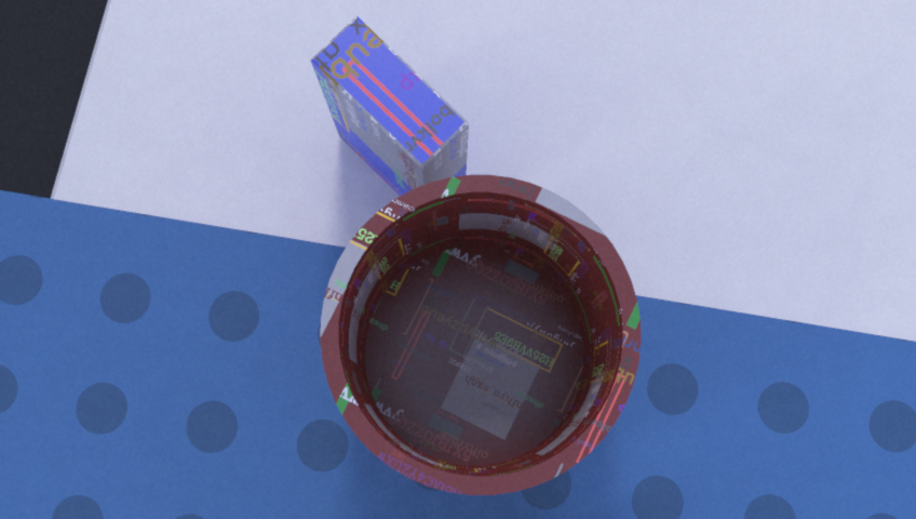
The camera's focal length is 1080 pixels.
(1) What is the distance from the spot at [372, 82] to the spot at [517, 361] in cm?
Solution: 11.6
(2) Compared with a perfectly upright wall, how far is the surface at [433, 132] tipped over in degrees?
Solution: 90
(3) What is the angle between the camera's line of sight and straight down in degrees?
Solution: 9
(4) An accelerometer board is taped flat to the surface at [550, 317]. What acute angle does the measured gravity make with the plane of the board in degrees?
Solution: 90
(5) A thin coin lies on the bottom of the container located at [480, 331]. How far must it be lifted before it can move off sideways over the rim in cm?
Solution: 8.5
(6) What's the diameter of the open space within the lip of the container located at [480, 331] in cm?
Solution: 7.5
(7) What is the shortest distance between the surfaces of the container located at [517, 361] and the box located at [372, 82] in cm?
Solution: 0.6
